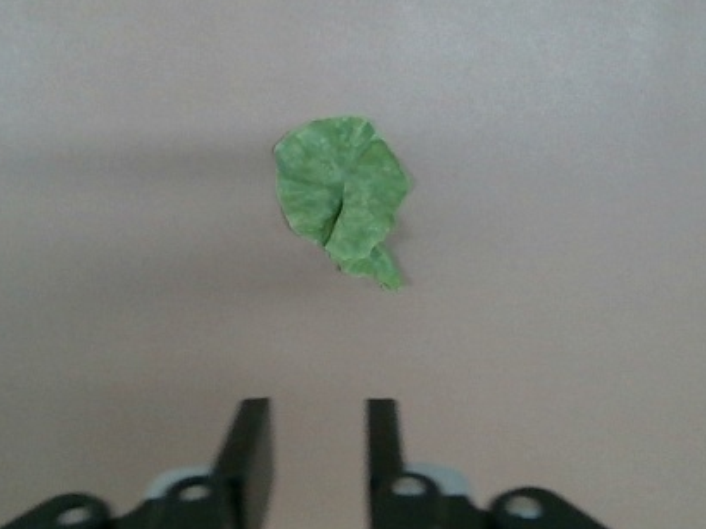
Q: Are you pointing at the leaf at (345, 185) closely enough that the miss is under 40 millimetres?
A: Yes.
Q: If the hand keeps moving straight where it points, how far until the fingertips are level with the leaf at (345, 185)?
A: 373 millimetres.
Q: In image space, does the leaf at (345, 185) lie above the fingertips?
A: Yes.
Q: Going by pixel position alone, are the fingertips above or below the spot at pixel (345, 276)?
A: Below.
